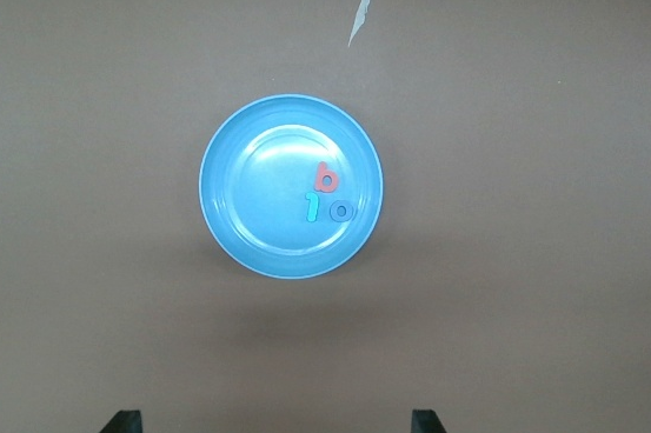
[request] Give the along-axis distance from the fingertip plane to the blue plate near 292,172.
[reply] 35.6 cm
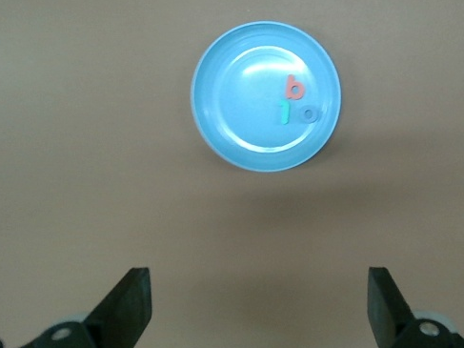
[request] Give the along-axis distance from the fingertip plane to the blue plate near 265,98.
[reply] 35.2 cm
